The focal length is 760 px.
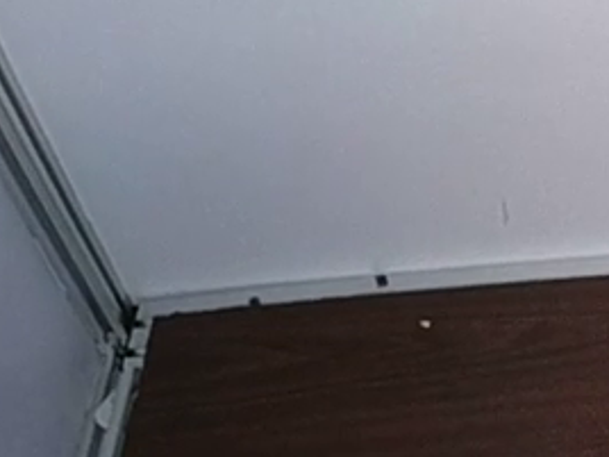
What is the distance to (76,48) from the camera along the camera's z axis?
0.465 m

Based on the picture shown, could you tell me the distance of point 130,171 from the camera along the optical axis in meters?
0.527

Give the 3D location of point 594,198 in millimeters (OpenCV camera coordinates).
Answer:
(200, -25, 508)

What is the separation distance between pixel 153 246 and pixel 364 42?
229mm

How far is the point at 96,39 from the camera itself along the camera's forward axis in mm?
460

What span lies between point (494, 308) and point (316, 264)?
13.7 cm

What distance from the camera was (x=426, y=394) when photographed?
18.34 inches

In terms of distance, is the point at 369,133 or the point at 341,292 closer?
the point at 369,133

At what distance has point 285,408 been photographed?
1.577ft

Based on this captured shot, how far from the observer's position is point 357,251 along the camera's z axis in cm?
55.9

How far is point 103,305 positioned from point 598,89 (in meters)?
0.394

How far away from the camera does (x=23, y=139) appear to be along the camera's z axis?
19.54 inches

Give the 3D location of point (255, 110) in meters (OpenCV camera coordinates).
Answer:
(-0.031, -0.076, 0.489)

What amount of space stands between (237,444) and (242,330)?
98 millimetres

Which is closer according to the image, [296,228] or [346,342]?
[346,342]

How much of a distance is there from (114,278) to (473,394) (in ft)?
0.969

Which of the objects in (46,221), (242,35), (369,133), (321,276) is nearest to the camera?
(242,35)

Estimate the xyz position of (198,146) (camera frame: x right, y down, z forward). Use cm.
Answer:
(-7.0, -5.6, 51.1)

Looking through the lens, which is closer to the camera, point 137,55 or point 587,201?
point 137,55

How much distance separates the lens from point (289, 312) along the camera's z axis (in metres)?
0.545

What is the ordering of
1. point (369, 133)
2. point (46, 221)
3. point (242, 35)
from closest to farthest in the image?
point (242, 35), point (369, 133), point (46, 221)

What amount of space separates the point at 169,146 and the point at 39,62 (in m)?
0.104

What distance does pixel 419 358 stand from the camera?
1.604 feet
